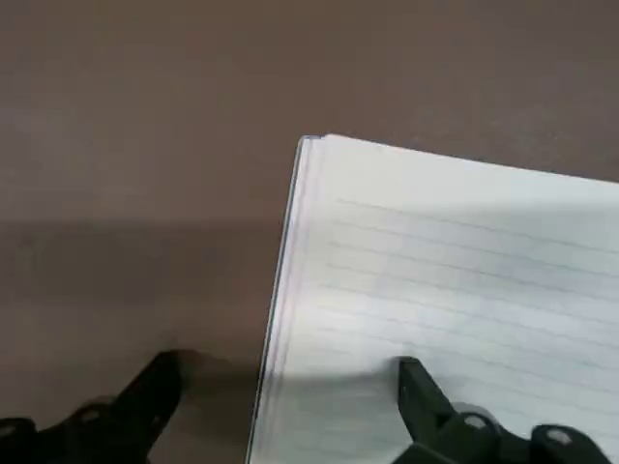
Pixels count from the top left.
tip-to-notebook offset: Right by 0.07 m, up by 0.04 m and back by 0.01 m.
